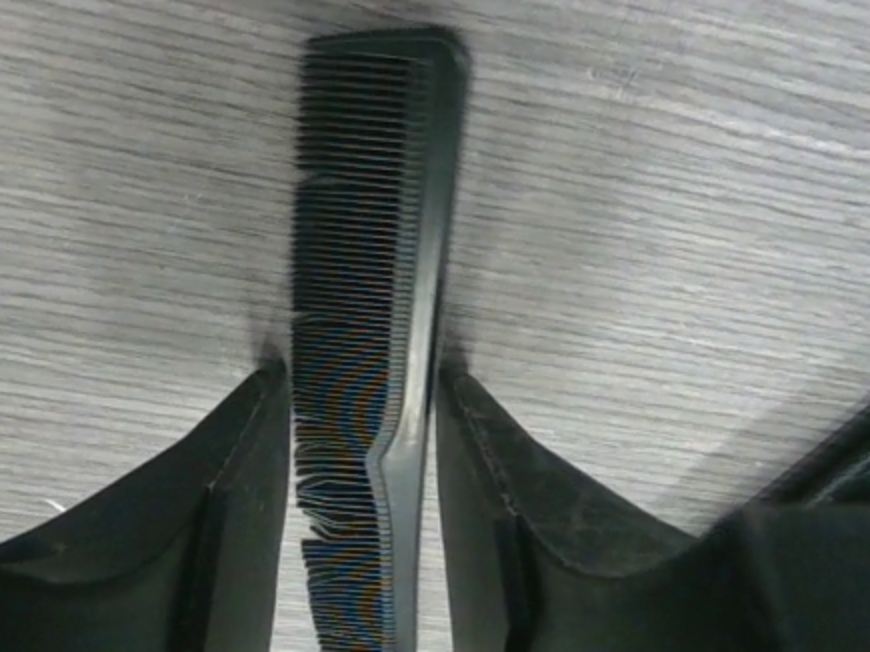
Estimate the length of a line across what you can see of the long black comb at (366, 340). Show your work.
True size ≈ 2.3 cm
Edge pixels: (292, 337), (437, 344)
Size in the image = √((437 − 292)² + (344 − 337)²) = 145 px
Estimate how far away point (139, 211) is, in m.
0.123
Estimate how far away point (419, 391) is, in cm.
14.2
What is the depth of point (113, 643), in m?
0.051
